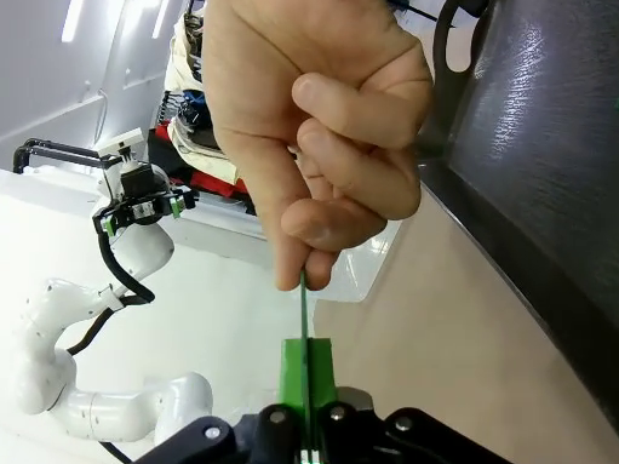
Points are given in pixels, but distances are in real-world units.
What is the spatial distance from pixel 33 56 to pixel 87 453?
104.30 inches

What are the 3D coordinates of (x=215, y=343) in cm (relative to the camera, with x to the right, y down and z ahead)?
(-45.0, 53.0, 200.6)

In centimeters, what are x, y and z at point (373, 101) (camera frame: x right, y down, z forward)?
(2.5, -5.1, 16.4)

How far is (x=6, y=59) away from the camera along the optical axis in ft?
6.332

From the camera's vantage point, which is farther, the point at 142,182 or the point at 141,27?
the point at 141,27

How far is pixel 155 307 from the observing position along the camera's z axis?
1923mm

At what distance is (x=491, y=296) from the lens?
34.3 cm

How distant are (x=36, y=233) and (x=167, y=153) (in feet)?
2.360

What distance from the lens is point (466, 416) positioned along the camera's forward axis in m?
0.323

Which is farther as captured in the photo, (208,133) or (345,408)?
(208,133)

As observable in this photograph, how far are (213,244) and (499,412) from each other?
1.726m

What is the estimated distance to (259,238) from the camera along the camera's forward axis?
207.1 centimetres

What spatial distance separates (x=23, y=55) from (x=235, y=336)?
210.5cm

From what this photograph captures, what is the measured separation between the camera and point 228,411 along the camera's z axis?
7.104 ft

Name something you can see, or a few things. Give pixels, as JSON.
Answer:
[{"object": "PCB", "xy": [303, 319]}]

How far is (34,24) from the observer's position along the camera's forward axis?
2089 millimetres

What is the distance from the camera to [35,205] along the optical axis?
167.8 cm

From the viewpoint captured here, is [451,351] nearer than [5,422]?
Yes
